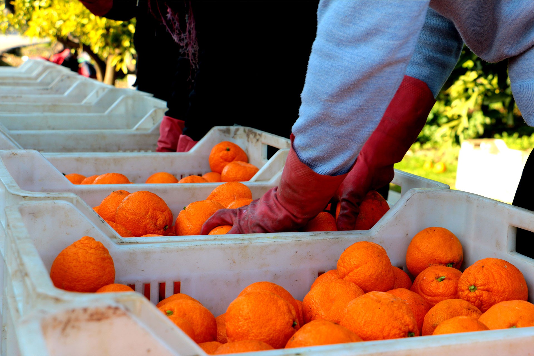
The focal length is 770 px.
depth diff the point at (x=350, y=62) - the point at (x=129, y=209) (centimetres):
-30.2
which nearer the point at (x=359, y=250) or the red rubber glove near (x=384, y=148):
point at (x=359, y=250)
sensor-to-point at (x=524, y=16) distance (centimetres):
98.4
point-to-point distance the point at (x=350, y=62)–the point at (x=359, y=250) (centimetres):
26.9
